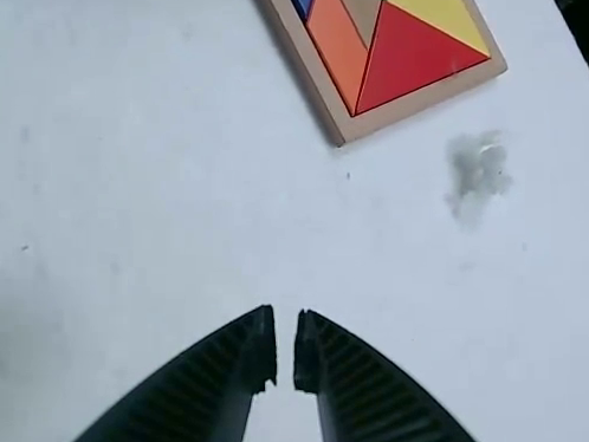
[INFO] camera range gap pixel <384, 173> over pixel <283, 429>: 5 centimeters.
[INFO] pixel <584, 261> depth from viewpoint: 32 centimeters.
[INFO] the wooden tray at pixel <308, 75> observed depth: 26 centimeters.
[INFO] pixel <402, 336> depth: 26 centimeters.
[INFO] distance camera to pixel <244, 286>: 23 centimeters.
[INFO] pixel <342, 175> camera range: 27 centimeters.
[INFO] distance from camera to pixel <207, 253>: 23 centimeters.
